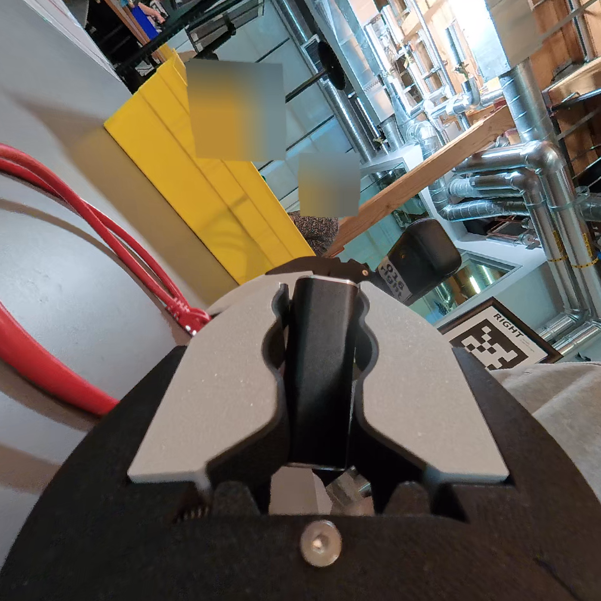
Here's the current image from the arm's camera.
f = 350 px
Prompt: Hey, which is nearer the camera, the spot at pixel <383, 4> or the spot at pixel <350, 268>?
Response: The spot at pixel <350, 268>

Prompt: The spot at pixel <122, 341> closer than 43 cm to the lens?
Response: Yes

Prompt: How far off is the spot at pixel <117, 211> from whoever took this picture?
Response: About 26.6 cm

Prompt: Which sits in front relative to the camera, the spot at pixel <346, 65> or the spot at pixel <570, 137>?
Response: The spot at pixel <570, 137>

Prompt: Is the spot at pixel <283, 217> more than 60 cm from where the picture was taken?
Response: No

